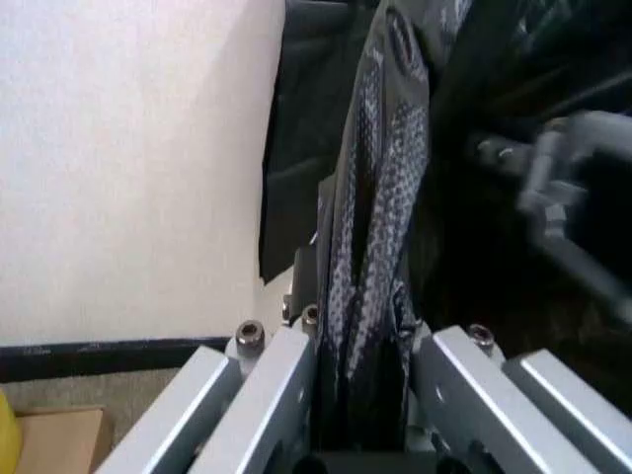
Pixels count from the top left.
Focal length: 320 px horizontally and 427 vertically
Query: How far would I have to move to get from the surface at column 38, row 53 to the surface at column 369, row 367 in a straight line, in centimeters? Use a full sentence.
Result: Between the surface at column 38, row 53 and the surface at column 369, row 367, the distance is 37 centimeters.
Query: Based on this photo, what's the distance between the surface at column 301, row 281 and the surface at column 295, row 342, in centimeters? Use a full sentence.
Result: The real-world distance between the surface at column 301, row 281 and the surface at column 295, row 342 is approximately 3 centimeters.
Query: Does the surface at column 301, row 281 lie farther from the camera than the surface at column 38, row 53? (yes/no)
Result: no
Query: So how far away from us is the surface at column 203, row 52 in this picture, in centimeters? Use a full sentence.
Result: In this image, the depth of the surface at column 203, row 52 is roughly 32 centimeters.
Query: Give me the difference in range between the surface at column 140, row 67 and the surface at column 378, row 108, the first being farther. I need it in centimeters. Use a full sentence.
Result: The additional distance from the camera to the surface at column 140, row 67, beyond the surface at column 378, row 108, is 22 centimeters.
Query: Check: the surface at column 295, row 342 nearer than 4 centimeters to camera? (yes/no)
Result: no
